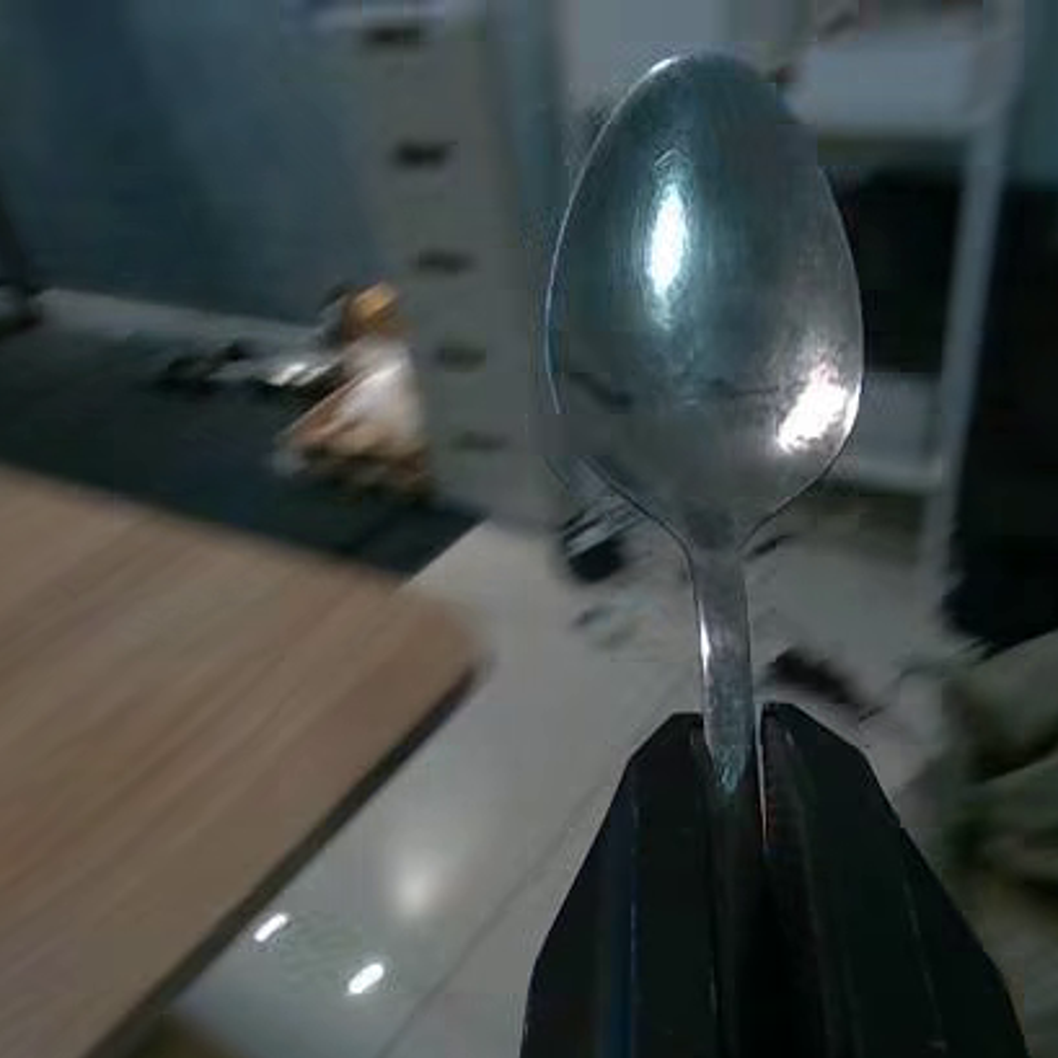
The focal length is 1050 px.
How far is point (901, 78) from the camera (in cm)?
107.6
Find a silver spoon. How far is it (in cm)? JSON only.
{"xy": [704, 324], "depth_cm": 11.9}
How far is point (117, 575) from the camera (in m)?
0.345
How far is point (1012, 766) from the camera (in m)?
0.574
